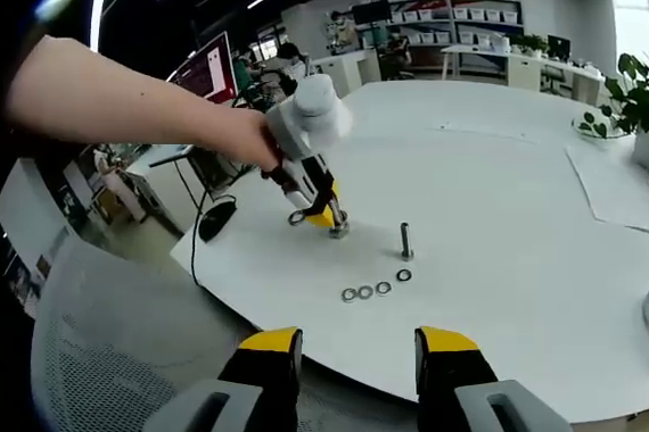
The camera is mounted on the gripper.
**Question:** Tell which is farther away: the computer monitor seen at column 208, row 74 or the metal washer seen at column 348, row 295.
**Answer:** The computer monitor.

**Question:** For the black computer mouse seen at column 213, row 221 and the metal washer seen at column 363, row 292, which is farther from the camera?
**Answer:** The black computer mouse.

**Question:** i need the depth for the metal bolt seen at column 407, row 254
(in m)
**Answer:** 0.308 metres.

